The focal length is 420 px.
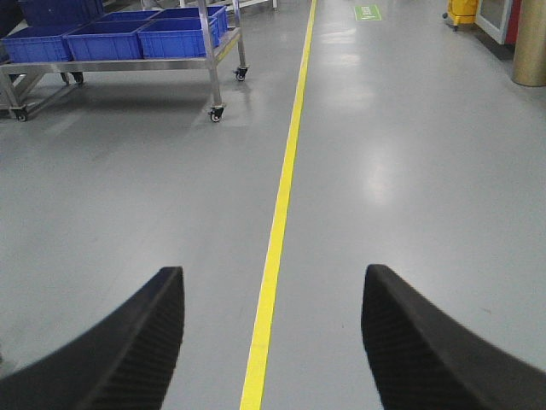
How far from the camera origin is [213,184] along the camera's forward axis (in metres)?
2.092

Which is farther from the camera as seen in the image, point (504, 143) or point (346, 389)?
point (504, 143)

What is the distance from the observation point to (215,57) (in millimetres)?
2552

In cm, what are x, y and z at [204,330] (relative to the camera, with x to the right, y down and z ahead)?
(-22.0, 45.2, 136.6)

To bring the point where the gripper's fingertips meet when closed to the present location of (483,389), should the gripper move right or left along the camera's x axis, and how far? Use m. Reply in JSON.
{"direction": "right", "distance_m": 0.031}

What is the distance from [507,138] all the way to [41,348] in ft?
7.573

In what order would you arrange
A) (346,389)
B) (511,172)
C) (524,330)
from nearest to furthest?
(346,389)
(524,330)
(511,172)

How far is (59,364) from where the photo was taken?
71 millimetres

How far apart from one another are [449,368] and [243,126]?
2.607 meters

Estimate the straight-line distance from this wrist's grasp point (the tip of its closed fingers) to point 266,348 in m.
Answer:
1.257

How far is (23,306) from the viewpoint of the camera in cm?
152.1

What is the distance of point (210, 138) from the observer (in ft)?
8.285

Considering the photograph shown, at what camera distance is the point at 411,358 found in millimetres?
87

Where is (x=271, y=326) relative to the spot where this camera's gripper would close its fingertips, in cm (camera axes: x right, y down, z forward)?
(-0.3, 40.7, 123.8)

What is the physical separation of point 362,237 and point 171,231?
804mm

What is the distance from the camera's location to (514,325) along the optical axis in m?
1.296

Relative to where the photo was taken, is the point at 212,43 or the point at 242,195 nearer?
the point at 242,195

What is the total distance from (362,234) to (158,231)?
861 millimetres

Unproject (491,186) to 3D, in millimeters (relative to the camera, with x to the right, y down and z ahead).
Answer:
(981, -18, 1908)

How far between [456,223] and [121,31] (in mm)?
2446

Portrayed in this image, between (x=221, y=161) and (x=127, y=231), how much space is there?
0.659 m

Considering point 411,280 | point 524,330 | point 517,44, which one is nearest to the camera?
point 524,330

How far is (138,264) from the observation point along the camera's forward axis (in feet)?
5.423

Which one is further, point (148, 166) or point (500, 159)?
point (148, 166)

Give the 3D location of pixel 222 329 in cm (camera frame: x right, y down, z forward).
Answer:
(-16.3, 44.8, 136.7)

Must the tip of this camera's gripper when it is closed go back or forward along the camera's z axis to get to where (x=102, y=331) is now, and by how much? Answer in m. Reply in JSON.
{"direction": "back", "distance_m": 0.037}

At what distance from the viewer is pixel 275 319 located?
4.524ft
